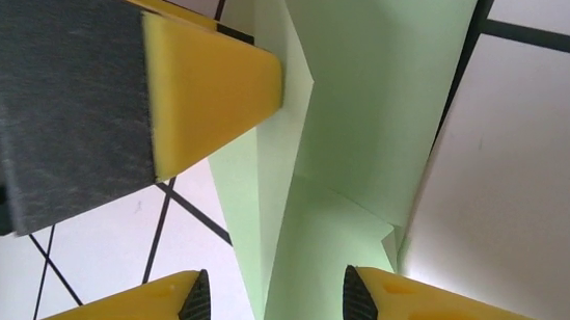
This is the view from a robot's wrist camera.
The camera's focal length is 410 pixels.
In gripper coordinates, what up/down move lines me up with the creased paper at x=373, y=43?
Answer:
up 0.042 m
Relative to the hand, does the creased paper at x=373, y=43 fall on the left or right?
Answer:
right
